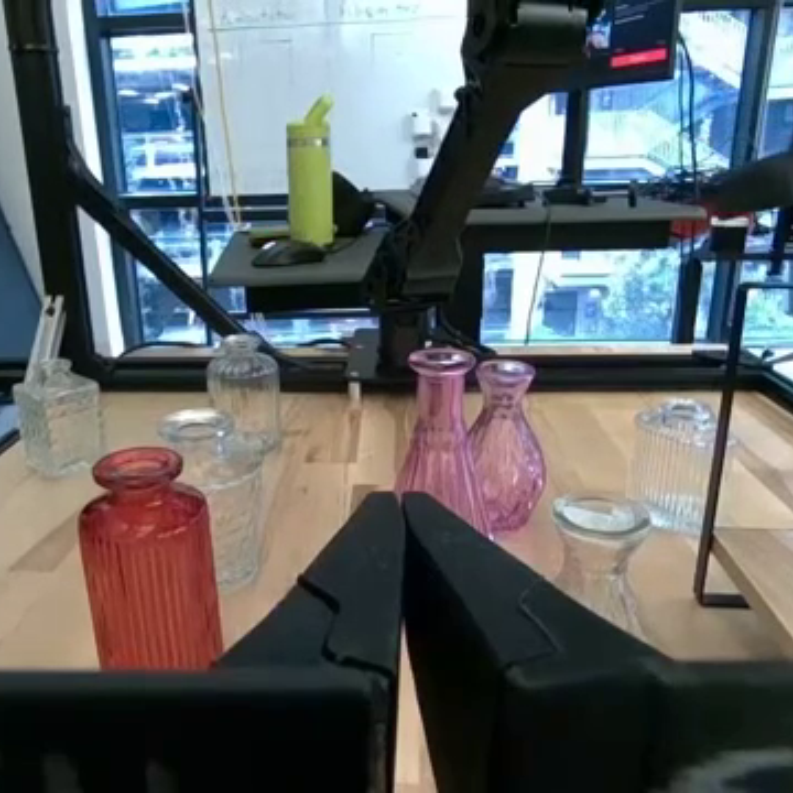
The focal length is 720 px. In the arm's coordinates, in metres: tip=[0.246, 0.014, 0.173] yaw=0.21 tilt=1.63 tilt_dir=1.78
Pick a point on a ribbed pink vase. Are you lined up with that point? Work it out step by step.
Ribbed pink vase: at (437, 472)
Where the gripper would land if it went straight down: below the image
Gap right in the image ≈ 0.040 m
Gap up in the image ≈ 0.257 m
Image right, in the arm's axes = (cos(yaw), sin(yaw)) = (cos(0.21), sin(0.21)) = (0.978, 0.208)
Image up, in the arm's axes = (-sin(yaw), cos(yaw)) = (-0.208, 0.978)
Move = gap right * image right + gap up * image up = 0.040 * (0.978, 0.208) + 0.257 * (-0.208, 0.978) = (-0.014, 0.260) m
New position = tip + move = (0.246, 0.014) + (-0.014, 0.260) = (0.232, 0.274) m
Length of the move = sqrt((-0.014)^2 + 0.260^2) = 0.260 m
Lined up (within 0.02 m)? 0.260 >= 0.02, so no
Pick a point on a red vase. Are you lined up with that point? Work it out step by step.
Red vase: at (142, 527)
Where the gripper would land if it went straight down: below the image
Gap right in the image ≈ -0.087 m
Gap up in the image ≈ 0.147 m
Image right, in the arm's axes = (cos(yaw), sin(yaw)) = (cos(0.21), sin(0.21)) = (0.978, 0.208)
Image up, in the arm's axes = (-sin(yaw), cos(yaw)) = (-0.208, 0.978)
Move = gap right * image right + gap up * image up = -0.087 * (0.978, 0.208) + 0.147 * (-0.208, 0.978) = (-0.116, 0.126) m
New position = tip + move = (0.246, 0.014) + (-0.116, 0.126) = (0.130, 0.140) m
Length of the move = sqrt((-0.116)^2 + 0.126^2) = 0.171 m
Lined up (within 0.02 m)? 0.171 >= 0.02, so no
